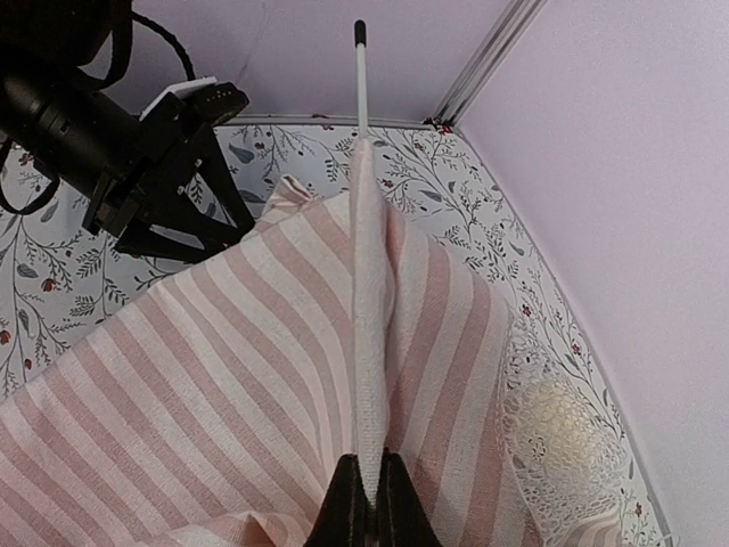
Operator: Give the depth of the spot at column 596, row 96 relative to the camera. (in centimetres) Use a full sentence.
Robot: The estimated depth of the spot at column 596, row 96 from the camera is 40.6 cm.
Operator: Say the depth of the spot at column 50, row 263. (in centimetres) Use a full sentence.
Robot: The spot at column 50, row 263 has a depth from the camera of 24.3 cm.
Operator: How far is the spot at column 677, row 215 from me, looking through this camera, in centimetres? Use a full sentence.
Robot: The spot at column 677, row 215 sits 35.1 cm from the camera.
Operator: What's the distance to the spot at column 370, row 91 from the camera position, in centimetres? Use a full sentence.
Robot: Looking through the camera, the spot at column 370, row 91 is about 53.1 cm away.
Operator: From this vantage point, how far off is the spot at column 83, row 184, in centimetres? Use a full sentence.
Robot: The distance between the camera and the spot at column 83, row 184 comes out to 17.6 cm.
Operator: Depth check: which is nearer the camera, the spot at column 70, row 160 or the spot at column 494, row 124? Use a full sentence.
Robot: The spot at column 70, row 160 and the spot at column 494, row 124 differ in depth, and the closer of them is the spot at column 70, row 160.
